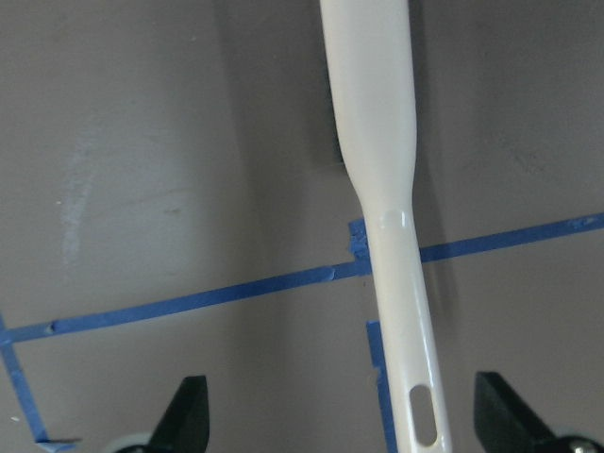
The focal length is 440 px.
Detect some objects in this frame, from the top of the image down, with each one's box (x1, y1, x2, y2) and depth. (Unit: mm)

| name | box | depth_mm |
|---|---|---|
| white plastic spatula | [321, 0, 451, 453] | 193 |
| blue tape | [420, 213, 604, 262] | 270 |
| blue tape | [348, 219, 370, 261] | 272 |
| blue tape | [8, 261, 370, 343] | 276 |
| blue tape | [0, 315, 47, 442] | 296 |
| blue tape | [366, 321, 397, 453] | 285 |

